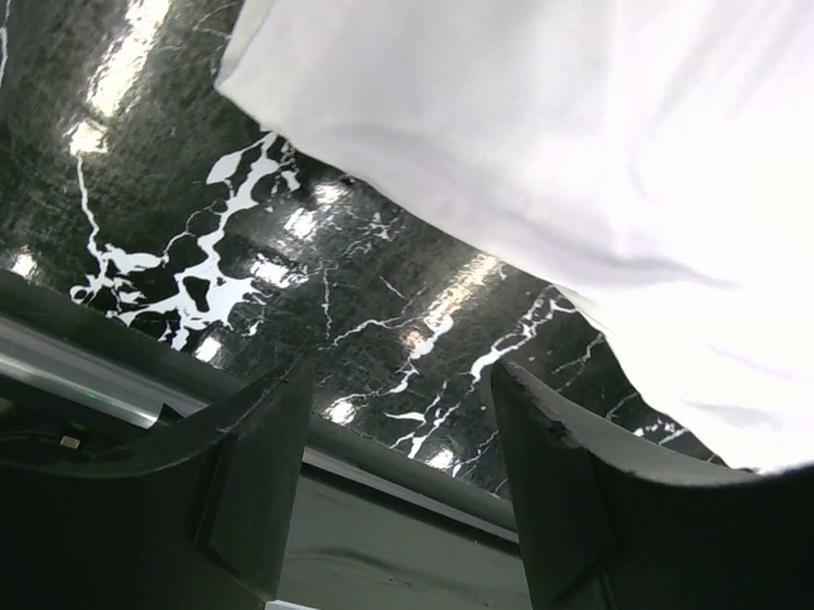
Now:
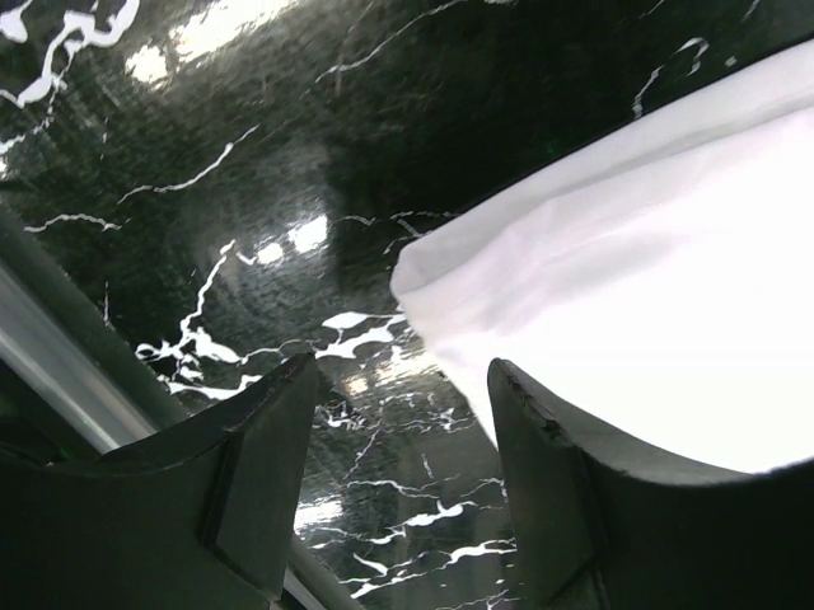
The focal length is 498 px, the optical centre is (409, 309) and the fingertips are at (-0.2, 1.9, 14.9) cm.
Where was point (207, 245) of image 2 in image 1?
[56, 153]
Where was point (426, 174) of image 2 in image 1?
out of view
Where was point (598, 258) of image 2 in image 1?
out of view
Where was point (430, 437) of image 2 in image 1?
[376, 255]
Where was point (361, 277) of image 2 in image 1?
[209, 112]
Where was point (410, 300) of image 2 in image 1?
[240, 89]
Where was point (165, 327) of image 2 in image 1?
[79, 259]
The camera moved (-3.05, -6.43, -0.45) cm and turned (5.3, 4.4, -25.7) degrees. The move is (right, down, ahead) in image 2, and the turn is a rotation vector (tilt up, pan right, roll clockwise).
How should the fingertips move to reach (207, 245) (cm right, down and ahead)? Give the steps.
In image 1: (56, 153)
Lens distortion: small
Corrected for the turn = (56, 153) rotated by (-5.3, -4.4, 25.7) degrees = (108, 48)
Parallax in y = 48 - 245 = -197 px
Pixels from centre = 48 - 309 = -261 px
Depth = (focal length * move down - pixels from centre * move ahead) / parallax = (498 * (-6.43) - (-261) * (-0.45)) / (-197) = (-3202.14 - 117.45) / (-197) = -3319.59 / (-197) = 16.9 cm
Right of the camera = (x - centre x) * depth / focal length = (207 - 409) * 16.9 / 498 = -6.9 cm
Down from the camera = (y - centre y) * depth / focal length = (245 - 309) * 16.9 / 498 = -2.2 cm
Offset = (right, down, depth) - fingertips = (-6.9, -2.2, 16.9) - (-0.2, 1.9, 14.9) = (-6.7, -4.1, 2.0) cm
Is that point where the fingertips would close? no
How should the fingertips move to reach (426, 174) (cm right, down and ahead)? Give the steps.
In image 1: out of view, so can't triangulate
Estimated depth: about 15.0 cm
Right of the camera = (x - centre x) * depth / focal length = (426 - 409) * 15.0 / 498 = 0.5 cm
Down from the camera = (y - centre y) * depth / focal length = (174 - 309) * 15.0 / 498 = -4.1 cm
Offset = (right, down, depth) - fingertips = (0.5, -4.1, 15.0) - (-0.2, 1.9, 14.9) = (0.7, -6.0, 0.1) cm
Is that point where the fingertips would close? no
